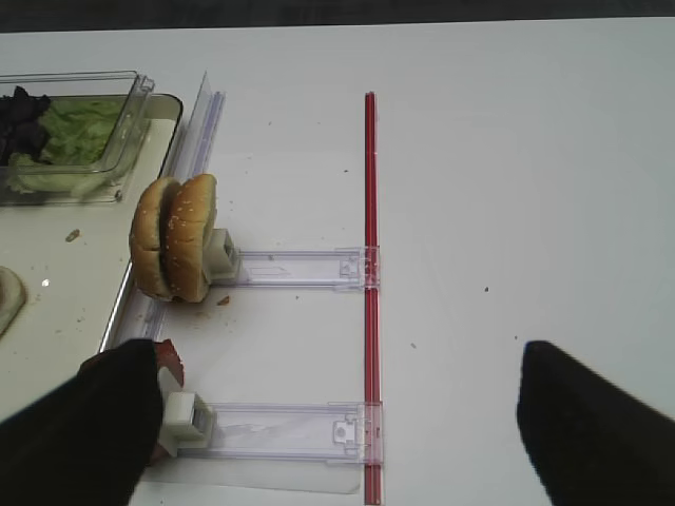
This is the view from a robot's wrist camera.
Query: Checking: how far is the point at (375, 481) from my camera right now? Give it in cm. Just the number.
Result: 31.7
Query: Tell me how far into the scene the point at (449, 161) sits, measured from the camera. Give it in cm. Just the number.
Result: 48.4
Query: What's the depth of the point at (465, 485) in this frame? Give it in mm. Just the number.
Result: 314
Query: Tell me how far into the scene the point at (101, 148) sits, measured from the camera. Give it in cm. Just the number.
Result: 48.1
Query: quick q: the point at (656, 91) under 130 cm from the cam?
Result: Yes
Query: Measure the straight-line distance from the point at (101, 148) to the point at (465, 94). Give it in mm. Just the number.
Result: 365
